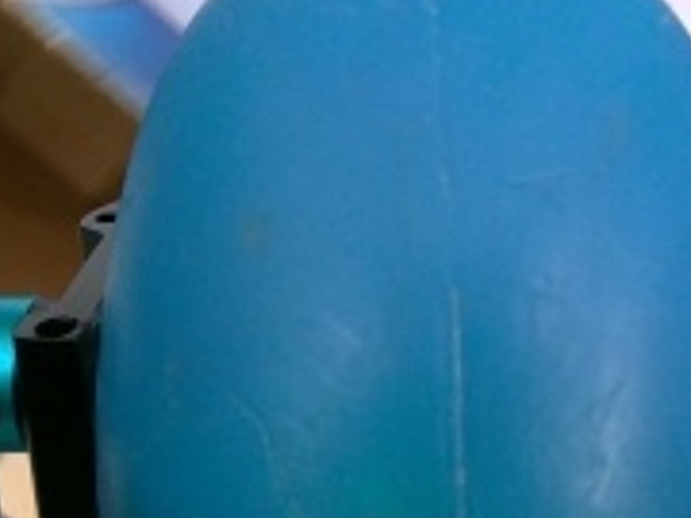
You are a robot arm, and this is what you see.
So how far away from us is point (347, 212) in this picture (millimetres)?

69

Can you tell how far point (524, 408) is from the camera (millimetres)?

64

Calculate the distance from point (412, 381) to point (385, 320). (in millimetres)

5

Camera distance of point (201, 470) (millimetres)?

66

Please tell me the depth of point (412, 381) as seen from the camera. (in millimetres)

65

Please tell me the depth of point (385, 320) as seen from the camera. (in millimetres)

66

